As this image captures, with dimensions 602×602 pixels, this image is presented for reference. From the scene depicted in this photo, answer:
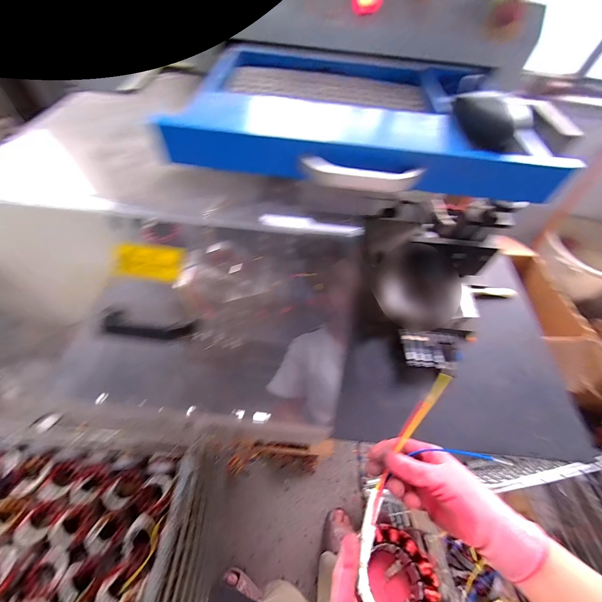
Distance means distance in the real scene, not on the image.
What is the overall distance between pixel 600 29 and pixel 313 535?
221.5cm

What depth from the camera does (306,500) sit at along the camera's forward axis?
1040 mm

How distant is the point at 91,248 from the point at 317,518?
1492mm

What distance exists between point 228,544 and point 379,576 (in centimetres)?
85.8

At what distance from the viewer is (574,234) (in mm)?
1317

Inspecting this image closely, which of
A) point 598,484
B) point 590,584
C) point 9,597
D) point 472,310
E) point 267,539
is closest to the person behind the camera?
point 590,584

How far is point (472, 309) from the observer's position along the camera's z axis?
0.544 meters

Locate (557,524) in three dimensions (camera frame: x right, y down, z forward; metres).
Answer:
(0.844, 0.735, 0.880)

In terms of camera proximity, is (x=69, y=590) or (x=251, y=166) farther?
(x=69, y=590)

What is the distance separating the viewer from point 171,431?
2.961ft

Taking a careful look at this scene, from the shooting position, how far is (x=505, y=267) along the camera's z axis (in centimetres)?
67.7

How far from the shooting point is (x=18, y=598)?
615 mm

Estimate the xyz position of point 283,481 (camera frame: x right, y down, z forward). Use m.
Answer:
(-0.067, 0.708, 1.051)

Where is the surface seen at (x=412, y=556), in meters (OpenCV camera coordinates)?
(0.118, 0.270, 0.284)

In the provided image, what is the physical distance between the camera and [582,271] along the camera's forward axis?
111.4 cm

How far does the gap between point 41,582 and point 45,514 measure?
140mm

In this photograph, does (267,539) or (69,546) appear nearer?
(69,546)

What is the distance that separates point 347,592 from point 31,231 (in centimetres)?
144.5

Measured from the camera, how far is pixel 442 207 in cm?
67.1

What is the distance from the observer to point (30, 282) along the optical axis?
1.055m

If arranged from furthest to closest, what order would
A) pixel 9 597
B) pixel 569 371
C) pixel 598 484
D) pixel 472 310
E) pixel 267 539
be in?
pixel 569 371 → pixel 267 539 → pixel 598 484 → pixel 9 597 → pixel 472 310

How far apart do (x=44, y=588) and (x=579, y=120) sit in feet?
7.807

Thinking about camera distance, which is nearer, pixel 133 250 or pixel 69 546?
pixel 133 250
